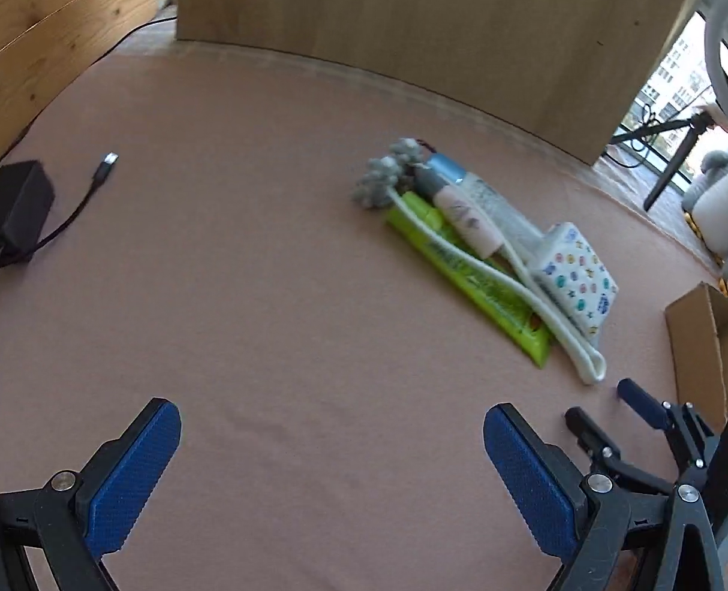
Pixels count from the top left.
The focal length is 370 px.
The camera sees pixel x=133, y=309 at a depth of 182 millimetres.
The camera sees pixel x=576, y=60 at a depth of 298 millimetres.
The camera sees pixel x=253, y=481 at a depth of 163 millimetres.
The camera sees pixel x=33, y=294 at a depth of 165 millimetres.
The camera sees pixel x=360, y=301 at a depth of 223 millimetres.
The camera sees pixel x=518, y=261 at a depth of 239 millimetres.
